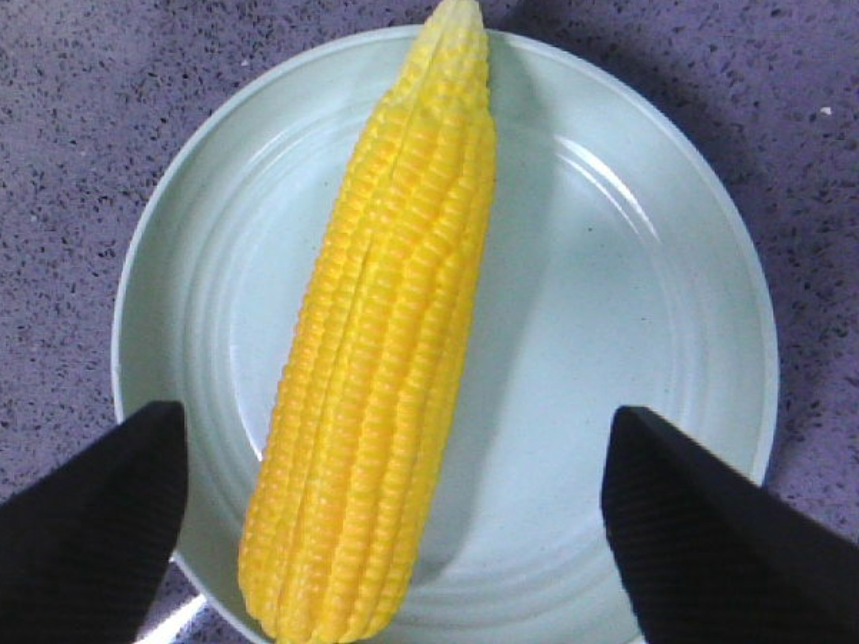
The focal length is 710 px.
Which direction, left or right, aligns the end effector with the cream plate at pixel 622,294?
right
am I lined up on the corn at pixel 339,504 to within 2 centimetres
no
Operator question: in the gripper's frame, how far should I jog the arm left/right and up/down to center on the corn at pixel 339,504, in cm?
1.6 centimetres to the left, 4.9 centimetres down
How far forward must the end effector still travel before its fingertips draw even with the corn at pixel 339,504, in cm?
about 4.8 centimetres
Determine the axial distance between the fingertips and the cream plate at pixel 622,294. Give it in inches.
about 3.4 inches
